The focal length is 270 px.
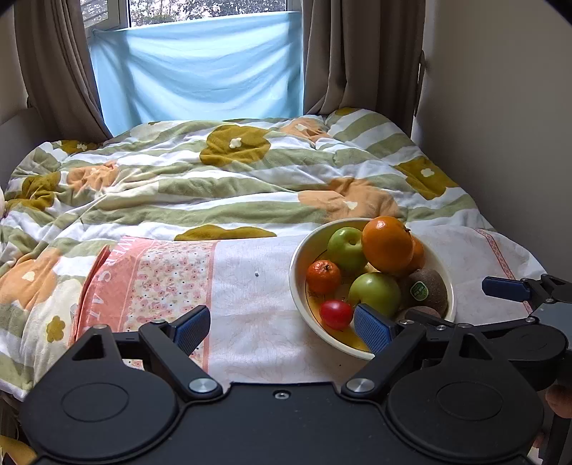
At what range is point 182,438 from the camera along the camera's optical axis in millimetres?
43

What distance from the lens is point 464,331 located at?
8.2 centimetres

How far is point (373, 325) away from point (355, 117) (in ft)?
3.668

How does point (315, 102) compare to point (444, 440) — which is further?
point (315, 102)

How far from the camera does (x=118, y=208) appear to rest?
71.2 cm

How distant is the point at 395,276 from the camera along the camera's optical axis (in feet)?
0.938

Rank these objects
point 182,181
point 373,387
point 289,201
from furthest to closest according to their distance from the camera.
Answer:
1. point 182,181
2. point 289,201
3. point 373,387

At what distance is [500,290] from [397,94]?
1.346m

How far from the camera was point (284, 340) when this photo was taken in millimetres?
263

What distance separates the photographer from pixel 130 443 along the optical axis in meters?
0.037

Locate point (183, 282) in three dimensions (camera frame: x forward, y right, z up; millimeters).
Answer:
(313, -122, -42)

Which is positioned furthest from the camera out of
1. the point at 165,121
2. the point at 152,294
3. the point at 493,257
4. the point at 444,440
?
the point at 165,121

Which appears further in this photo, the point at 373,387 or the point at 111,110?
the point at 111,110

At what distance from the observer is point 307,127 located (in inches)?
41.98

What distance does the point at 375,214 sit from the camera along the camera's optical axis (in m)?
0.680

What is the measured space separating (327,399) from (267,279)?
263 millimetres

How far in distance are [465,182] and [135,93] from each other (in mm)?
1718

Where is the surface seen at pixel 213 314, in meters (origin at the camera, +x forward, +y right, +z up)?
(0.284, -0.076, -0.073)

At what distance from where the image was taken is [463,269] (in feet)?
1.072

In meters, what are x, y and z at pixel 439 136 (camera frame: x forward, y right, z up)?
(1.043, 0.763, 0.542)

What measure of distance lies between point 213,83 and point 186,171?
2.348 feet

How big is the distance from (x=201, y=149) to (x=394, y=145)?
2.446 feet
